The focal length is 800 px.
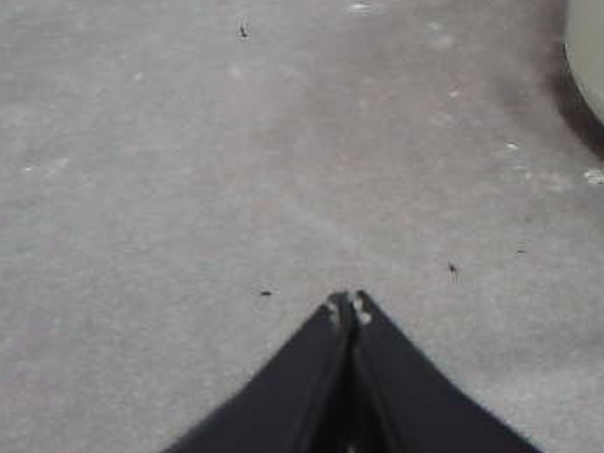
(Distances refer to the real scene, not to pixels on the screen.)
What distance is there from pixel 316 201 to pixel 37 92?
0.211 meters

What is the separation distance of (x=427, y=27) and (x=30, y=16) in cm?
28.5

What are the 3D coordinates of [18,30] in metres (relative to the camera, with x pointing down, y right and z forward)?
(-0.135, -0.194, 0.550)

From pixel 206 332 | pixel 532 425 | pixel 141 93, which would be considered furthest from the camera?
pixel 141 93

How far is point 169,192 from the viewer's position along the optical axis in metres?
0.375

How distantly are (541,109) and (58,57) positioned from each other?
30.2 cm

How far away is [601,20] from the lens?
0.319 m

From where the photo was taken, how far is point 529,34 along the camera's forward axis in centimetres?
45.4

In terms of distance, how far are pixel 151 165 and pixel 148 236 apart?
55mm

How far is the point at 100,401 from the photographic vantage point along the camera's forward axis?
284 millimetres

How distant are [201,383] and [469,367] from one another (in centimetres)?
9.2

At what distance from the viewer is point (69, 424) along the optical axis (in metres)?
0.278

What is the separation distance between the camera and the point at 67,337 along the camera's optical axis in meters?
0.309

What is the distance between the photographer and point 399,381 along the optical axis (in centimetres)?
9.9

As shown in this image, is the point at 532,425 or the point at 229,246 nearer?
the point at 532,425

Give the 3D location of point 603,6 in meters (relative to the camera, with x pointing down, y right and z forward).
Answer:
(-0.090, 0.123, 0.314)

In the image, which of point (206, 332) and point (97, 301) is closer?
point (206, 332)

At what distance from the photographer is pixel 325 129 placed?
1.315ft

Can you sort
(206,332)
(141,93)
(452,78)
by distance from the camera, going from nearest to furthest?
1. (206,332)
2. (452,78)
3. (141,93)

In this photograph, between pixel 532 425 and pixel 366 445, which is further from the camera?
pixel 532 425

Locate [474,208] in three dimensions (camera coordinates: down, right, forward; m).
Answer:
(-0.008, 0.074, 0.337)

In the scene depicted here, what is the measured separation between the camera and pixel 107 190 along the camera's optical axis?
0.382 m

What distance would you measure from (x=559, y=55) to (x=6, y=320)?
308mm
